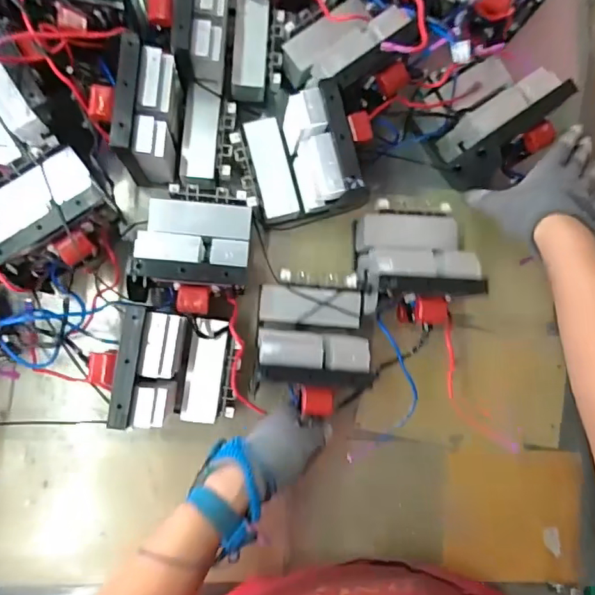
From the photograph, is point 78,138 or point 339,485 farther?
point 339,485

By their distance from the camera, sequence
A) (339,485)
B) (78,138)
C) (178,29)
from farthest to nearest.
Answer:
1. (339,485)
2. (78,138)
3. (178,29)

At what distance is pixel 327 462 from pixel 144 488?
0.199m

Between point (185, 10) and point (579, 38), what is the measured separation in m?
0.477

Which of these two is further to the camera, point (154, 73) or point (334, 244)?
point (334, 244)

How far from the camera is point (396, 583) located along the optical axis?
399 millimetres

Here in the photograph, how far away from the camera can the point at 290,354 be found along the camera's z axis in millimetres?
452

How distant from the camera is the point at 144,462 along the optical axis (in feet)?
1.758

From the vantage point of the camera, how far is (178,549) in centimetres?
36.0

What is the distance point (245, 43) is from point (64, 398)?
0.413 metres

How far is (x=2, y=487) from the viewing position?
1.683ft

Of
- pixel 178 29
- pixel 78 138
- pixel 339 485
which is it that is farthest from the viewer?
pixel 339 485

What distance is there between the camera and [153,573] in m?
0.350

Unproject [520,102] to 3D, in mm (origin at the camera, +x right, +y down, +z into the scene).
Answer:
(217, -190, 486)

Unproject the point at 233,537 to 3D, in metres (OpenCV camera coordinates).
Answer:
(-0.050, 0.186, 0.387)

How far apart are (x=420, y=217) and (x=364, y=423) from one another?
0.232 metres

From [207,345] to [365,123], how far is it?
0.262 m

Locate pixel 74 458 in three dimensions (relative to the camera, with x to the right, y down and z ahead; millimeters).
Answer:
(-234, 169, 523)

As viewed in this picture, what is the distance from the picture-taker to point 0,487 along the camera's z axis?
0.513m

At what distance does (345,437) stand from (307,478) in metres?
0.060

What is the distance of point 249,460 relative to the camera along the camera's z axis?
0.396 m

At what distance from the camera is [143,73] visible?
1.474 ft

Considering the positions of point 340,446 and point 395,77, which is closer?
point 395,77
